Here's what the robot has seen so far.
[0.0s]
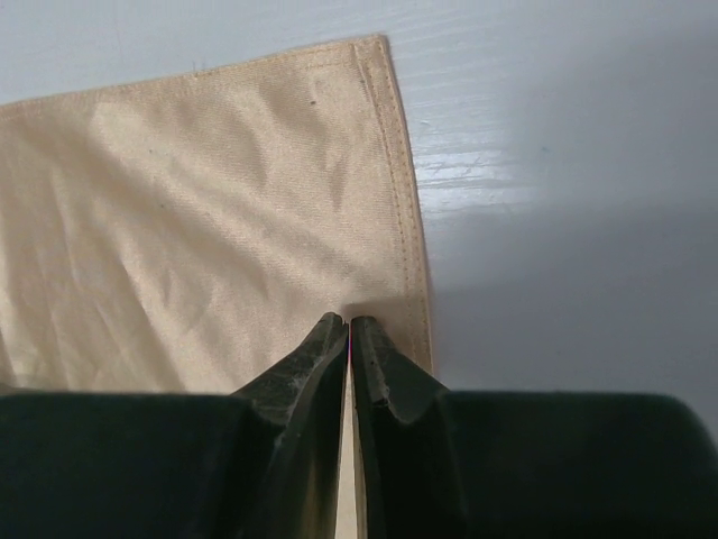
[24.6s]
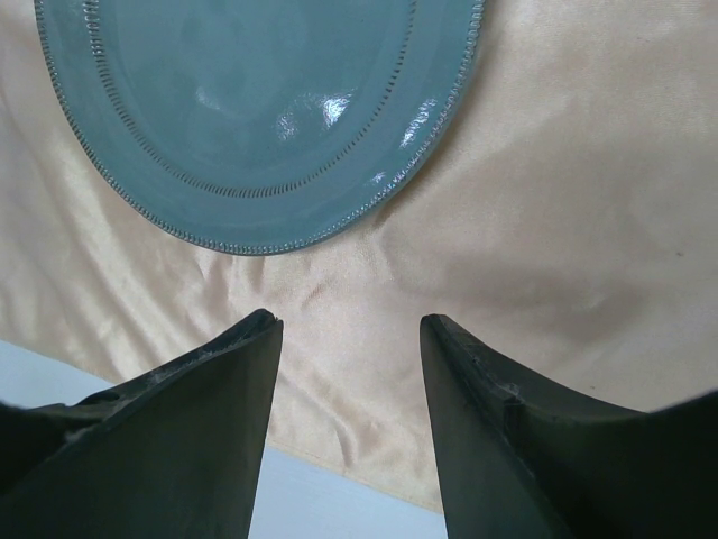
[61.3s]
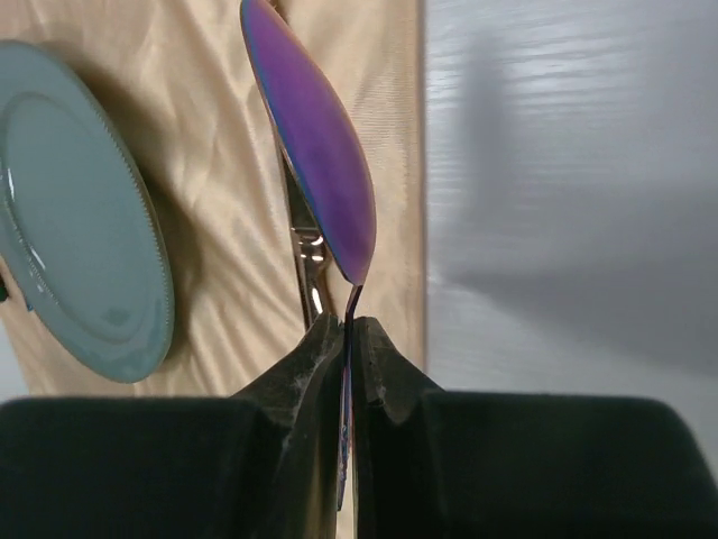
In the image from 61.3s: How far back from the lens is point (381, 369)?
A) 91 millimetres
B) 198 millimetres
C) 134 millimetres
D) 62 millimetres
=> A)
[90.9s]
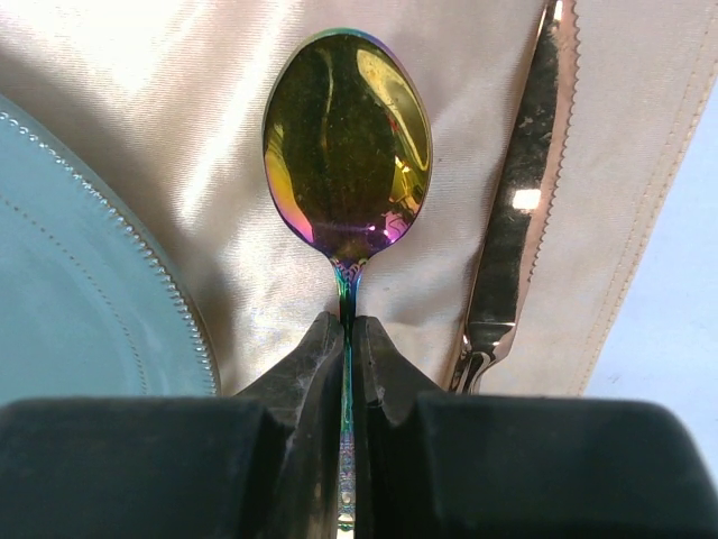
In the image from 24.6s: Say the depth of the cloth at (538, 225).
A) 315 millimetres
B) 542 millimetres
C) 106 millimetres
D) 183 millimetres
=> D)
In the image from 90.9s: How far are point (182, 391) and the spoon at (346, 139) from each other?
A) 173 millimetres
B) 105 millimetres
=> B)
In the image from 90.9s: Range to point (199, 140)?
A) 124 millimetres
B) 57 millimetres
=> A)
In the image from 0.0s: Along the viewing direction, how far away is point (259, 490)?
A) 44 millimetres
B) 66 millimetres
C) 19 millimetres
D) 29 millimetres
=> A)
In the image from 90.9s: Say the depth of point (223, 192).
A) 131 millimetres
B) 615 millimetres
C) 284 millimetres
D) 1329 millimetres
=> A)
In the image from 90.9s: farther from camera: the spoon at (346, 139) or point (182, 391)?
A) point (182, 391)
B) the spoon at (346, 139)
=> A)
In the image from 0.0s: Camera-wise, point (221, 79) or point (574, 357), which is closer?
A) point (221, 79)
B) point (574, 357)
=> B)
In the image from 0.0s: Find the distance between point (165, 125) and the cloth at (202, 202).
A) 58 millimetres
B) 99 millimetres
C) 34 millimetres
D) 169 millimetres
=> C)
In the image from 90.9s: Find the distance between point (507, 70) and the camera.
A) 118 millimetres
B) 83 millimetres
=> A)
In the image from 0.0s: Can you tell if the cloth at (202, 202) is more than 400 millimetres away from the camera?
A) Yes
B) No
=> B)
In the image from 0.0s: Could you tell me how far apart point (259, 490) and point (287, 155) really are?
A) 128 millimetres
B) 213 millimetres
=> A)
